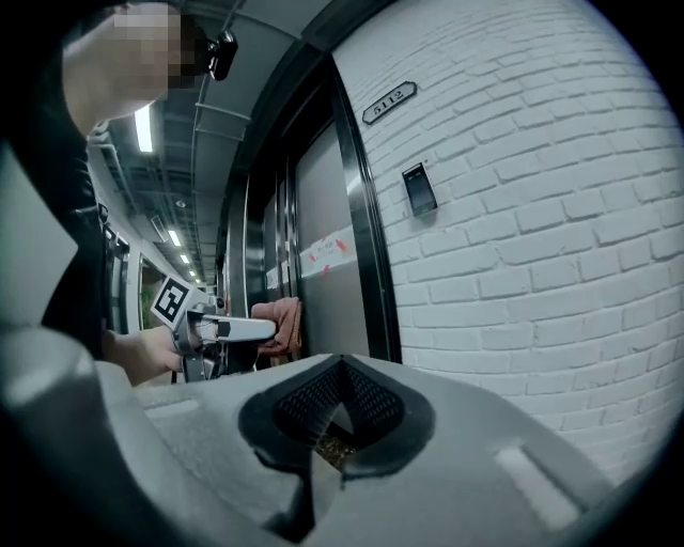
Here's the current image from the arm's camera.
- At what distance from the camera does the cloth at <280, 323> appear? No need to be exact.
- Approximately 20 cm
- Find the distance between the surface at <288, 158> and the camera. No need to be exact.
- Approximately 140 cm
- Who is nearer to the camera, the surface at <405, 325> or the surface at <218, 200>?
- The surface at <405, 325>
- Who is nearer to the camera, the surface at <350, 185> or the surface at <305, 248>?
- The surface at <350, 185>
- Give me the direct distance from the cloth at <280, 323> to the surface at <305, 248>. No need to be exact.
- Approximately 109 cm
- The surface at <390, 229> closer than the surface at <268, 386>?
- No
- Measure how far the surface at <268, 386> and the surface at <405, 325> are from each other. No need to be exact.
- Approximately 46 cm
